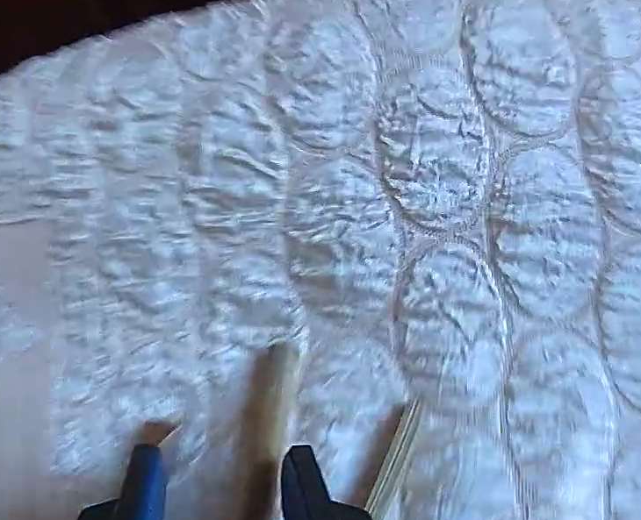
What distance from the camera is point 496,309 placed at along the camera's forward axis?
13.7cm

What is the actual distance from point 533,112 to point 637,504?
105 millimetres

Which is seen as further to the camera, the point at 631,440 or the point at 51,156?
the point at 51,156

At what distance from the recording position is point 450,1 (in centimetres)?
14.2

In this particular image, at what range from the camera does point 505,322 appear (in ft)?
0.446

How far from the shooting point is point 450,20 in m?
0.140

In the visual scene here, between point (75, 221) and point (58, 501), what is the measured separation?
3.42 inches

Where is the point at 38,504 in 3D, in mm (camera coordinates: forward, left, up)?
(136, 84, -74)

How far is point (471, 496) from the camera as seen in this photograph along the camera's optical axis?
0.124 meters

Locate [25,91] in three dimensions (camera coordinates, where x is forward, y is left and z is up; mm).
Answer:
(157, 96, 60)

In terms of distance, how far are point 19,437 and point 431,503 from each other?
12.6 centimetres

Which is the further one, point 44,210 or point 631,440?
point 44,210

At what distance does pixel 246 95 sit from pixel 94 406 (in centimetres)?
10.2

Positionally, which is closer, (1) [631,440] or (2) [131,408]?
(1) [631,440]

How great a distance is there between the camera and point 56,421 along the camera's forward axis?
0.147m

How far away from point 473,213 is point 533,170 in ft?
0.068

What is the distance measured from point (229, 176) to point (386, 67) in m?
0.053

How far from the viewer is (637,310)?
0.128m

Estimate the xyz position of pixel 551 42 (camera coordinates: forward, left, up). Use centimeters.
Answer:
(13.5, -6.8, 6.2)

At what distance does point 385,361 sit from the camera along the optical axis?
141mm

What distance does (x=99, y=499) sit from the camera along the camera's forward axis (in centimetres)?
13.5
